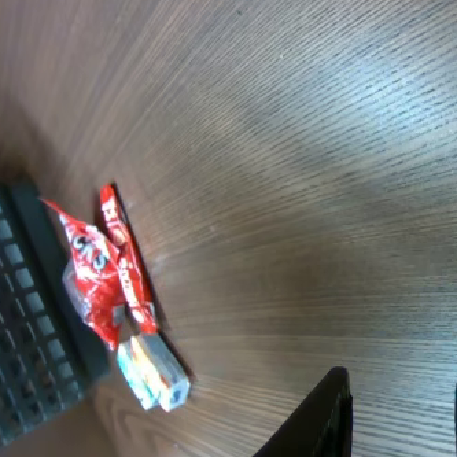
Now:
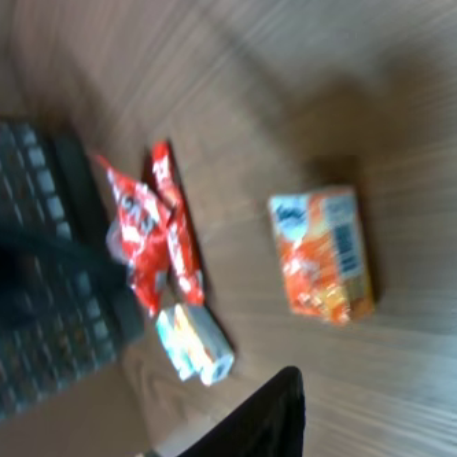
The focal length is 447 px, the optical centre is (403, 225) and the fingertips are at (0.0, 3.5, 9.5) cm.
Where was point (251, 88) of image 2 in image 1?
[176, 131]
